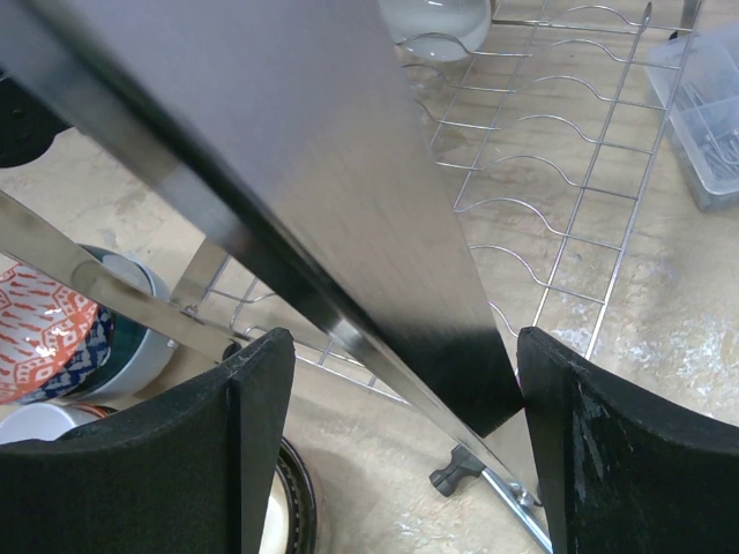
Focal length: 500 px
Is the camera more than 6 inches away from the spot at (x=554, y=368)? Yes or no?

no

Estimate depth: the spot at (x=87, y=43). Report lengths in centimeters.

approx. 4.7 centimeters

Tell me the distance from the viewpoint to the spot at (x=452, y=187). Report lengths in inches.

approx. 16.6 inches

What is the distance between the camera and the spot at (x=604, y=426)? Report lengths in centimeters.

approx. 8.1 centimeters

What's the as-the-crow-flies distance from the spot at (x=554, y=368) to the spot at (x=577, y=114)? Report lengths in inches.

approx. 14.4 inches

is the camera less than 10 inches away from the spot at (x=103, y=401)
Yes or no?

no

